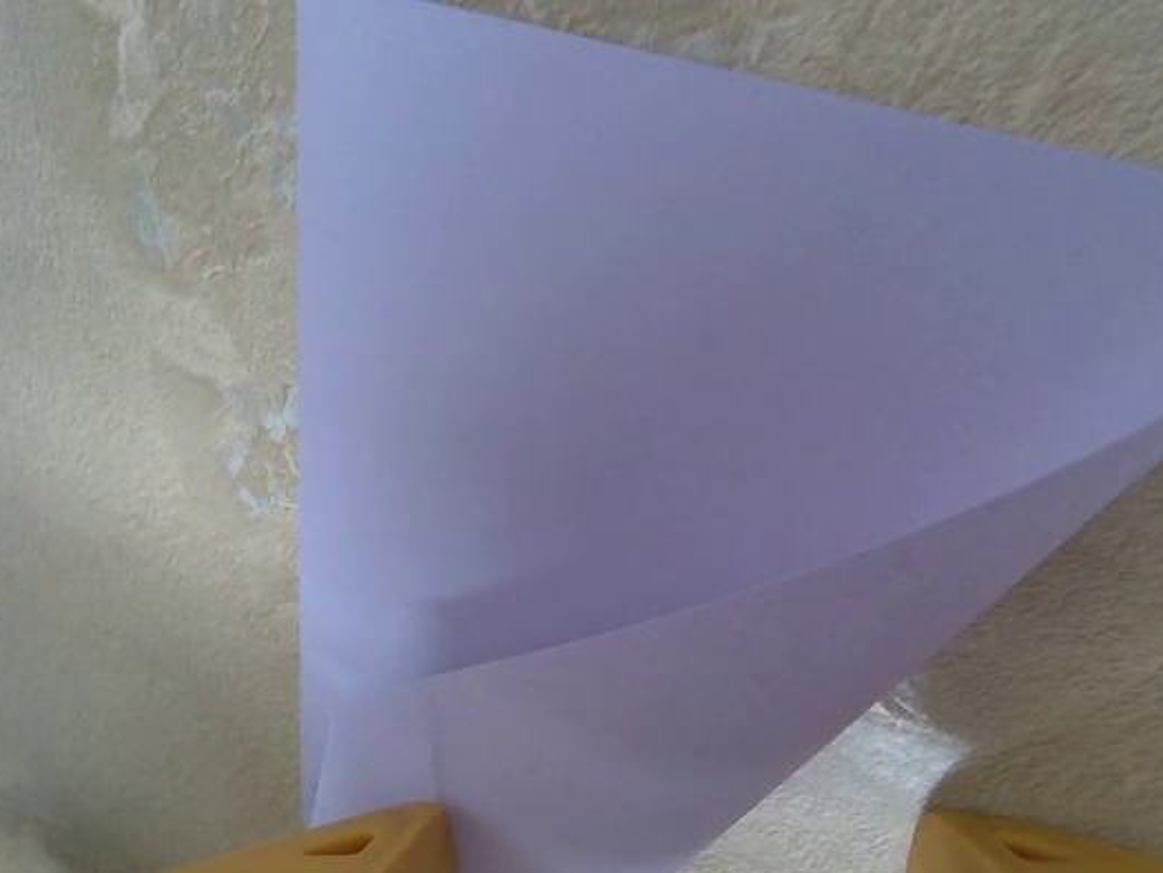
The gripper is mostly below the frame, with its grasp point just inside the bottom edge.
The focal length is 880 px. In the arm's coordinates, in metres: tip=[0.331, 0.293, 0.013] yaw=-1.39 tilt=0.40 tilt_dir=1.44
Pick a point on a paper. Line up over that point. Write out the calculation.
Paper: pixel (716, 377)
Where the gripper would land: (710, 815)
Offset right in the image: about 0.001 m
Offset up in the image: about 0.050 m
Image right, in the arm's axes = (cos(yaw), sin(yaw)) = (cos(-1.39), sin(-1.39)) = (0.180, -0.984)
Image up, in the arm's axes = (-sin(yaw), cos(yaw)) = (0.984, 0.180)
Move = offset right * image right + offset up * image up = 0.001 * (0.180, -0.984) + 0.050 * (0.984, 0.180) = (0.049, 0.008) m
Goal = tip + move = (0.331, 0.293) + (0.049, 0.008) = (0.380, 0.301) m
Distance to move = sqrt(0.049^2 + 0.008^2) = 0.050 m
Lined up already (within 0.02 m)? 0.050 >= 0.02, so no
